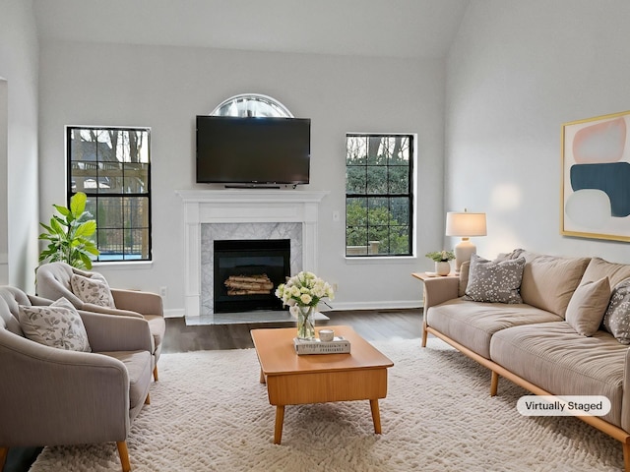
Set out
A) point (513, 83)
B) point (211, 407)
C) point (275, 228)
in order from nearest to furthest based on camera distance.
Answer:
point (211, 407), point (513, 83), point (275, 228)

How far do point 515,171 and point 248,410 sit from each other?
3501mm

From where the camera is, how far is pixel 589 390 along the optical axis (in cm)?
310

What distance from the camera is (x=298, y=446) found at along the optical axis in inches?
127

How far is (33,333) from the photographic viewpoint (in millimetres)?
3113

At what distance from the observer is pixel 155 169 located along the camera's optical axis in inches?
261

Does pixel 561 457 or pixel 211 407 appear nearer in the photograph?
pixel 561 457

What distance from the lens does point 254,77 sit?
6.82 meters

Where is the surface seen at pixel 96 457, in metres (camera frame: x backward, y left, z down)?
(-3.08, 1.11, 1.13)

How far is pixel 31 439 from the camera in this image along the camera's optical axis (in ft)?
9.33

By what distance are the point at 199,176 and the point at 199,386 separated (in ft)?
9.67

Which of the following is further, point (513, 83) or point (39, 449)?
point (513, 83)

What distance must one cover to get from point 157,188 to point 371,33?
295cm

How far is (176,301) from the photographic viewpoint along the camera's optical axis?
6.77 metres

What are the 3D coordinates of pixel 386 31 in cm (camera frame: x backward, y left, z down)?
(-685, -80, -230)

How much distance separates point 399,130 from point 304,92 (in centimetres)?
121

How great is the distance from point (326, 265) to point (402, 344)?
1.93 metres

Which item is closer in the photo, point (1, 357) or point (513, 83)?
point (1, 357)

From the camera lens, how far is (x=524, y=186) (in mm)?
5617

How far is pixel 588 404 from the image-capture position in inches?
122

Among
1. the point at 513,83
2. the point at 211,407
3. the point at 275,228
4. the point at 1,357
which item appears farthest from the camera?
the point at 275,228

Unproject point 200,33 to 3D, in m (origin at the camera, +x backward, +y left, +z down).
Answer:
(-6.53, 1.23, -2.17)

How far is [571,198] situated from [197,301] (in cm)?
398
